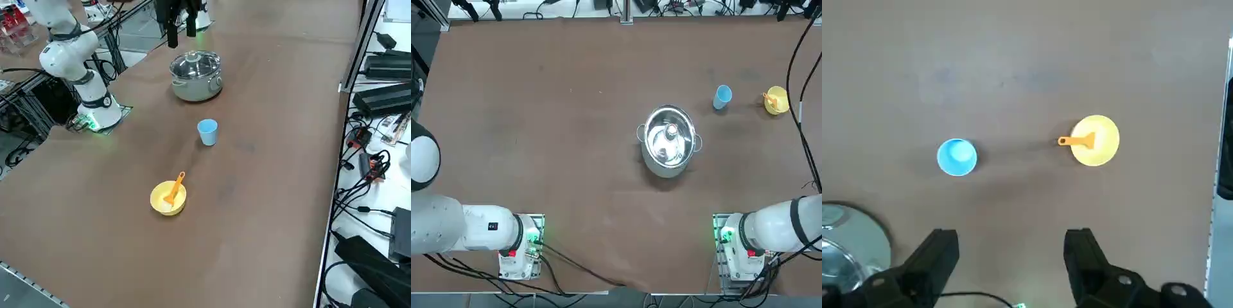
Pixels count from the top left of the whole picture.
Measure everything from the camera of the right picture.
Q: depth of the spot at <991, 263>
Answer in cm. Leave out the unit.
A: 65
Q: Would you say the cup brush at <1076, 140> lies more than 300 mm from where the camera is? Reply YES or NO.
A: YES
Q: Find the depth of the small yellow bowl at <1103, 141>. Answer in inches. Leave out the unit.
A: 24
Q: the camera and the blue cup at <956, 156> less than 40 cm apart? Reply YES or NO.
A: NO
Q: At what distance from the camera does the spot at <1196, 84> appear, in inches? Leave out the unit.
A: 25
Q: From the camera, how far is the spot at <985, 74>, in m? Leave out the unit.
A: 0.55
